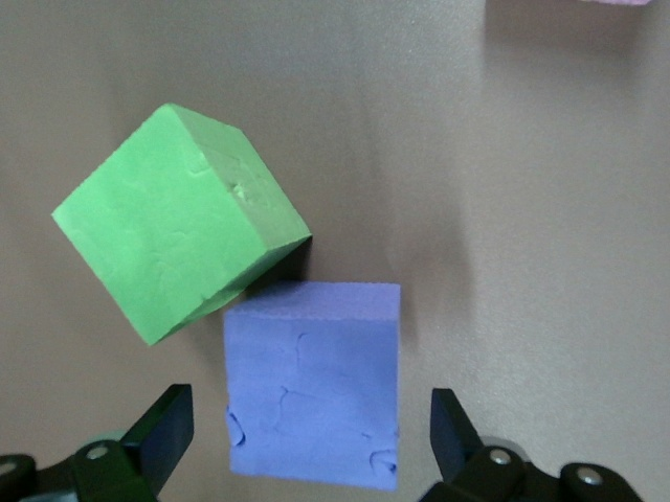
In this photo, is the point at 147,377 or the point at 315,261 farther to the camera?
the point at 147,377

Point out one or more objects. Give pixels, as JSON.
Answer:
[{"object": "pink block", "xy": [611, 0]}]

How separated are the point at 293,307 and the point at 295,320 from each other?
10 mm

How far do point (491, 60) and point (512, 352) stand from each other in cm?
12.7

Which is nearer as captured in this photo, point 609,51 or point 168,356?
point 609,51

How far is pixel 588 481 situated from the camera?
9.4 centimetres

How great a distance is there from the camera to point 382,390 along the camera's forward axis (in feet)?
0.432

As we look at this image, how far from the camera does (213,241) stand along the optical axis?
13.3cm

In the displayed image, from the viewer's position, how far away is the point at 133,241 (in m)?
0.138

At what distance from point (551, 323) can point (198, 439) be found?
0.608 feet

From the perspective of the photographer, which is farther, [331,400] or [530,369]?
[530,369]

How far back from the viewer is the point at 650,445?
17.8 centimetres

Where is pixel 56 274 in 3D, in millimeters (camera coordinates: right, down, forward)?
(-151, 10, 215)

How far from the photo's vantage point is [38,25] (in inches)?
7.75

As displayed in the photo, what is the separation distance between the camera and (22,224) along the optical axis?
214mm

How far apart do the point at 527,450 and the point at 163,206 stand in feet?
0.618

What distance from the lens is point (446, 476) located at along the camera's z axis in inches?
5.02

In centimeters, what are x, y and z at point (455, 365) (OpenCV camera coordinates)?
(5.4, 5.1, 18.7)
